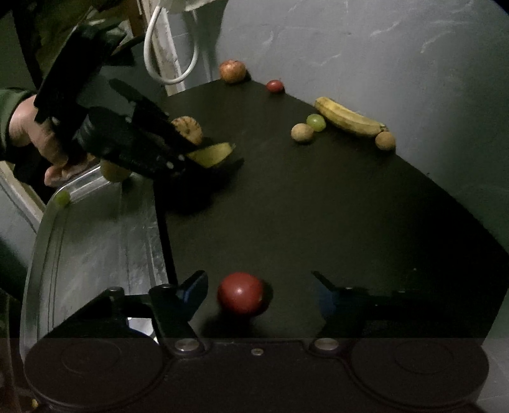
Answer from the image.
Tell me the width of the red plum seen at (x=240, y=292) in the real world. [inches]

1.3in

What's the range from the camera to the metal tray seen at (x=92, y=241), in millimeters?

235mm

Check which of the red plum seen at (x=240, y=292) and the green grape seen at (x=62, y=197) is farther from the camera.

the green grape

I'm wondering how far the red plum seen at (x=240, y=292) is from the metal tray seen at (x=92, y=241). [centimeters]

20.3cm

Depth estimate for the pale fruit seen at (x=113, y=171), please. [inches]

10.2in

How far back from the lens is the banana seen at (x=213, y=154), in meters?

0.250m

